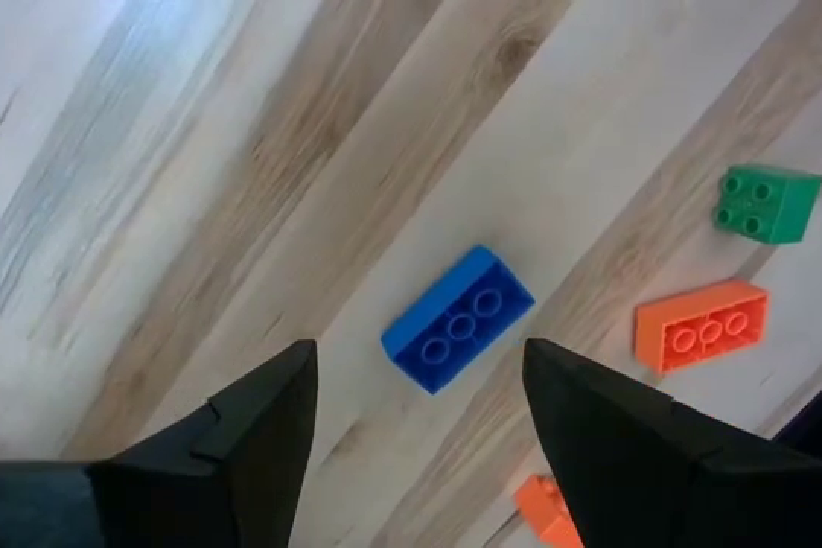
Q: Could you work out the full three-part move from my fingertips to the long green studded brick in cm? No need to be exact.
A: Move 17 centimetres right, 1 centimetre up and 13 centimetres forward.
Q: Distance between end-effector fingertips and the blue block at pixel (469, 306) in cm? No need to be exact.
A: It's 11 centimetres.
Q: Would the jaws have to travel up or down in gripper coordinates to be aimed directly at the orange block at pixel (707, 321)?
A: To aim directly at the orange block at pixel (707, 321), the end effector must shift, in its own frame, down.
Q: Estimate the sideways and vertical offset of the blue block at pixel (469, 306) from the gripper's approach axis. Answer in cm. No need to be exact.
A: To line the gripper up with the blue block at pixel (469, 306) in its own frame, it should move 3 centimetres right and 3 centimetres down.
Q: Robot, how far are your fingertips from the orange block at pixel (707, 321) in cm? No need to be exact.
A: About 22 centimetres.
